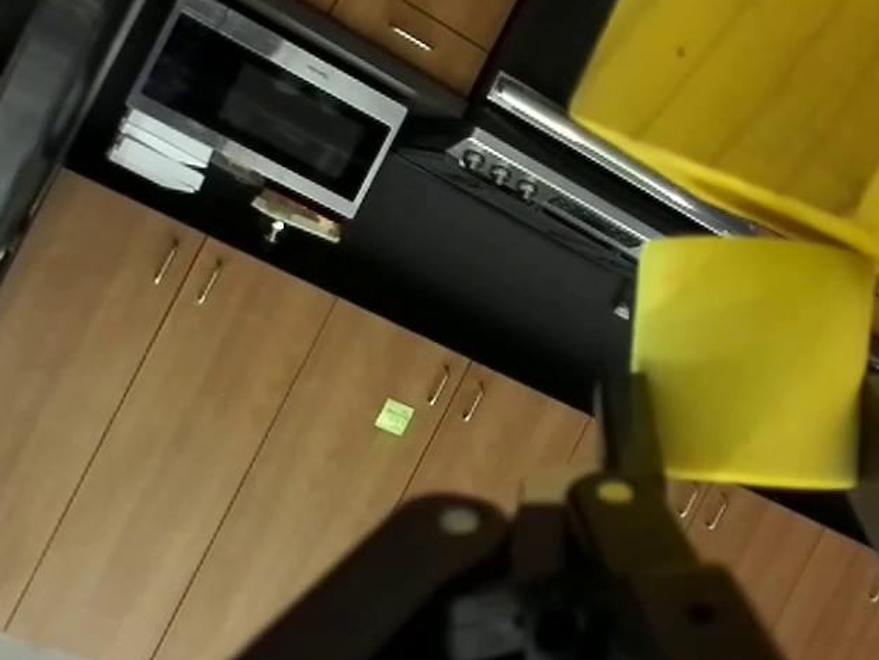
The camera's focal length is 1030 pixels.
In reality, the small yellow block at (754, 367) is 36 mm wide.
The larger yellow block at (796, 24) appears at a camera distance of 140 mm.
